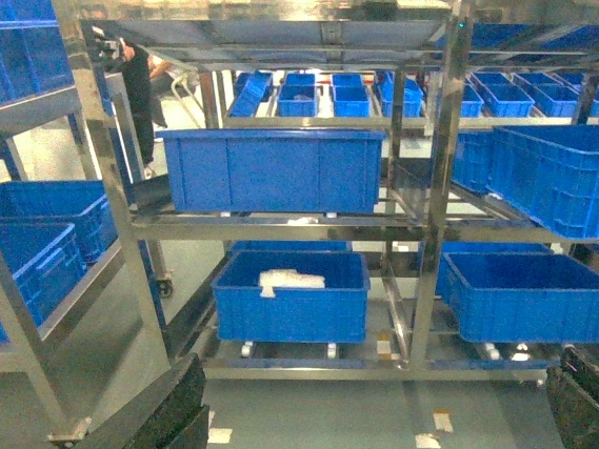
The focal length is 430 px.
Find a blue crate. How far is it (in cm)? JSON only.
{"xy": [326, 315], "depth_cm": 114.9}
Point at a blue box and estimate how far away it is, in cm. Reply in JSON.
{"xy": [508, 299], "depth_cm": 113.8}
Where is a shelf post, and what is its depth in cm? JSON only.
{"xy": [459, 21], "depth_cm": 71.6}
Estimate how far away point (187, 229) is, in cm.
89.8
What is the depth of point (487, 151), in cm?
112.4
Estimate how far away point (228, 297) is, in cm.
112.7
